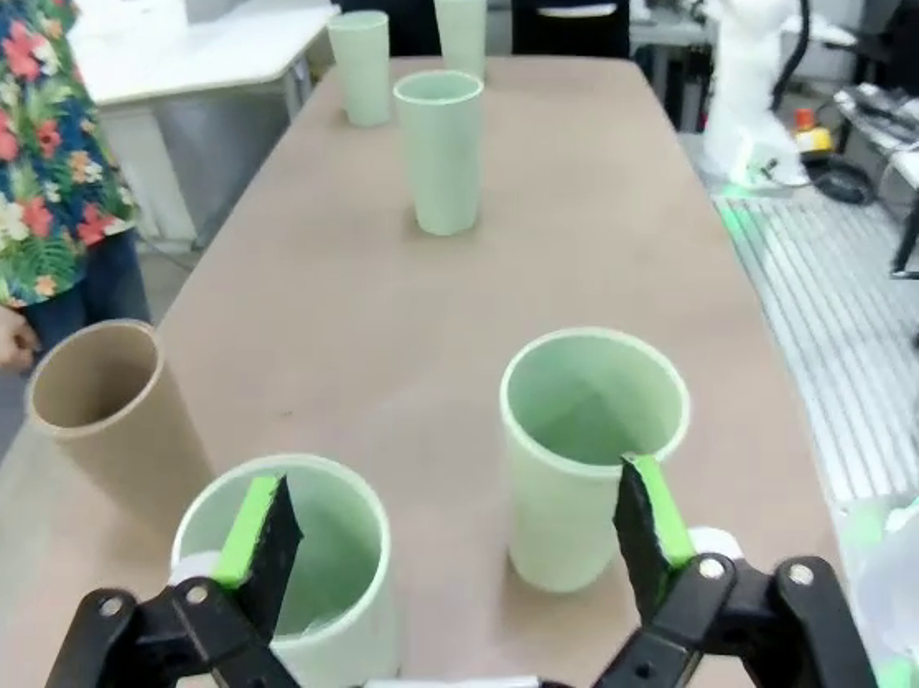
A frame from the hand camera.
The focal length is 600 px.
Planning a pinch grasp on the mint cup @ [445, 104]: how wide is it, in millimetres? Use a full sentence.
The mint cup @ [445, 104] measures 73 millimetres across.
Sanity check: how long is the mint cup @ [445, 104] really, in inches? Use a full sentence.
Taking its longest dimension, the mint cup @ [445, 104] measures about 6.9 inches.
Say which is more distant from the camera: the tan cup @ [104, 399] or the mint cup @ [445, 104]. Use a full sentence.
Given the tan cup @ [104, 399] and the mint cup @ [445, 104], the farther one from the lens is the mint cup.
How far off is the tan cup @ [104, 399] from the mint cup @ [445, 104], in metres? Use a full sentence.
The distance from the mint cup @ [445, 104] to the tan cup @ [104, 399] is 0.384 metres.
